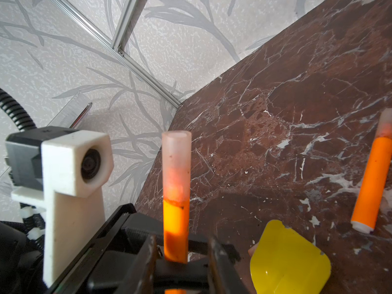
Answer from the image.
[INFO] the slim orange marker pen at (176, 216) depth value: 4 inches
